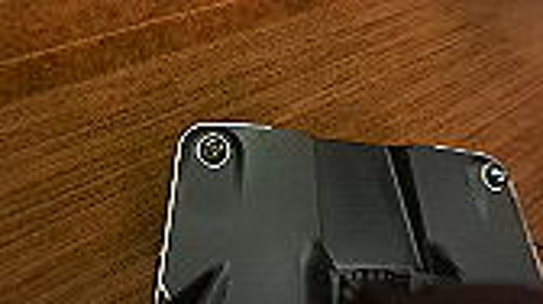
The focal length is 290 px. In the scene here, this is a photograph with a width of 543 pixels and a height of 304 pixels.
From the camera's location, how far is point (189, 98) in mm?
751

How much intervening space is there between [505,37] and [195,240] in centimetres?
143.9

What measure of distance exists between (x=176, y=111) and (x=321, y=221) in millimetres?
465

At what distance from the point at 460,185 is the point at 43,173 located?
0.844 meters

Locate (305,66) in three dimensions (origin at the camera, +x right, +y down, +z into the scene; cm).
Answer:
(10.1, -25.5, 87.3)

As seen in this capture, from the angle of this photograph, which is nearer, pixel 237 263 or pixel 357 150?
pixel 237 263

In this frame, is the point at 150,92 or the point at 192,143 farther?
the point at 150,92

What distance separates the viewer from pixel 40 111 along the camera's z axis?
0.661 meters

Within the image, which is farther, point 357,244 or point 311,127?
point 311,127

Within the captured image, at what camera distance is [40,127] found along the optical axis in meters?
0.653

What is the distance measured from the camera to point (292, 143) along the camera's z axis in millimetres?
486

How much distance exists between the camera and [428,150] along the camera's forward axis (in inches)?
22.00

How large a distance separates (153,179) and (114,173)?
0.084m

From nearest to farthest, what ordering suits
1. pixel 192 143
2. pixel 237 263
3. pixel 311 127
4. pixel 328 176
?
1. pixel 237 263
2. pixel 192 143
3. pixel 328 176
4. pixel 311 127

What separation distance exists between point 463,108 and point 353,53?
43.4 centimetres

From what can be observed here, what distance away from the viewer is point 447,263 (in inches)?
18.59

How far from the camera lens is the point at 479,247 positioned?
50.4cm

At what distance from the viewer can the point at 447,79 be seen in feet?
3.362

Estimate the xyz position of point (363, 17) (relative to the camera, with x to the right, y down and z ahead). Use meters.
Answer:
(0.313, -0.457, 0.998)

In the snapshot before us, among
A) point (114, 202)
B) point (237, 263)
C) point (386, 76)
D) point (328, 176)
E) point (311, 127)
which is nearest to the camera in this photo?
point (237, 263)

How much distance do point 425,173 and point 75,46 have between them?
32.78 inches

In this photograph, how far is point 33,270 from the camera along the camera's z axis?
0.585m

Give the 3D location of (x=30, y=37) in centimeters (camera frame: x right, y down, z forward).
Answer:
(-57.3, -27.3, 69.7)
